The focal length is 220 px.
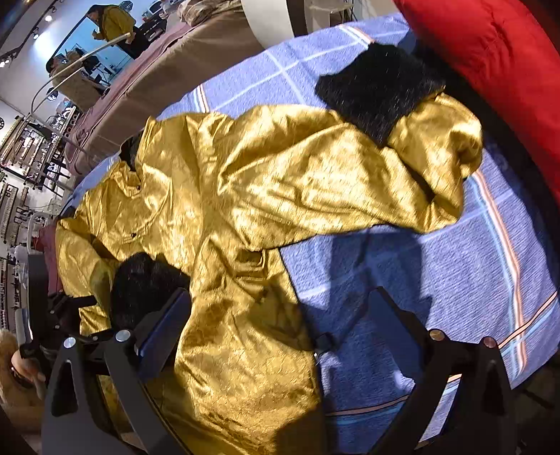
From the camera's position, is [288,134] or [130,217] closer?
[288,134]

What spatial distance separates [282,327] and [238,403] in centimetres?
10.4

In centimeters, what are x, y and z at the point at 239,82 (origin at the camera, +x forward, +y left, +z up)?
(35.1, 7.8, 27.8)

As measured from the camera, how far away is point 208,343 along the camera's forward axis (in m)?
0.213

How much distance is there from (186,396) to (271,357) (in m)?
0.150

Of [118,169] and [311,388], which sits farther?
[118,169]

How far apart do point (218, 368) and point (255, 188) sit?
201 mm

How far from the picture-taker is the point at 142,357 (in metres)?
0.060

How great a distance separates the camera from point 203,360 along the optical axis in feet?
0.679

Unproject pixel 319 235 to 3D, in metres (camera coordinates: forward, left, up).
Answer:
(0.247, -0.045, -0.009)

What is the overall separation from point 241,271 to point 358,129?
20.0 centimetres

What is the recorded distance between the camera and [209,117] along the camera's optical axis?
1.039 feet

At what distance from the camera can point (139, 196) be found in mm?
340

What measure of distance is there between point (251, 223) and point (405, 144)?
17.1 centimetres

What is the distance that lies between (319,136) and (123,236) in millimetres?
367

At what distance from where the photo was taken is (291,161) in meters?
0.216

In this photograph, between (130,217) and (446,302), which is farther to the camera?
(130,217)

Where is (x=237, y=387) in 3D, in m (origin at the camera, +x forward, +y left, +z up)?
(0.188, 0.046, -0.171)

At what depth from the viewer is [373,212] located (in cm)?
18.9

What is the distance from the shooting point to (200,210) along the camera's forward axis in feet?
0.864

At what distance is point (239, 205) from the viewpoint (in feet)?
0.742
